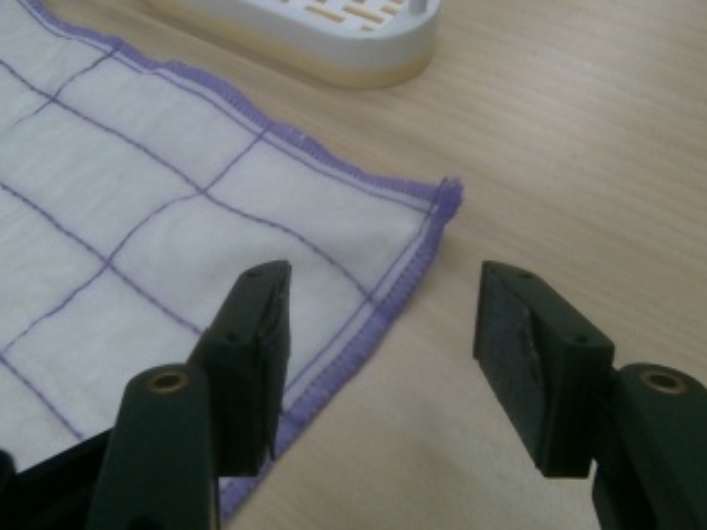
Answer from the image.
The point at (456, 323) is at a depth of 16.0 centimetres.
The camera's distance to the point at (261, 303) comes out to 8.3 centimetres.
The stand at (314, 34) appears at a camera distance of 20.1 centimetres.
The estimated distance from the stand at (314, 34) to the point at (602, 206) is 13.4 centimetres.
distance from the point at (241, 367) to the point at (261, 303) is roughly 1.5 centimetres
The point at (403, 400) and the point at (241, 367) differ in depth, and the closer of them is the point at (241, 367).
Looking through the camera, the point at (230, 89) is about 21.6 centimetres away.
